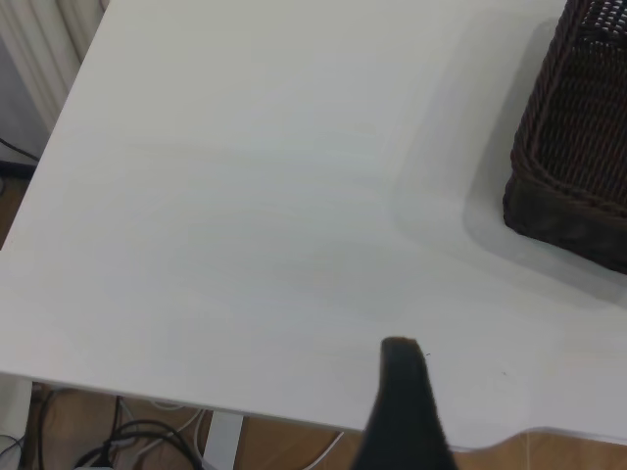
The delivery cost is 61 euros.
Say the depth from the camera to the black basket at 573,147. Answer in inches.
Approx. 22.4 inches
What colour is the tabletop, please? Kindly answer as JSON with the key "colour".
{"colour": "white"}
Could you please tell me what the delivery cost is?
The delivery cost is 61 euros.
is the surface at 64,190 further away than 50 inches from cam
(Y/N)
N
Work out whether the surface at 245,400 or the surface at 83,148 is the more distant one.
The surface at 83,148
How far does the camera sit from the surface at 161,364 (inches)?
Approx. 18.6 inches
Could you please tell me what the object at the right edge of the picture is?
It is a dark woven basket.
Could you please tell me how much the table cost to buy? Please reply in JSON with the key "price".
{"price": "cannot tell from the photo"}
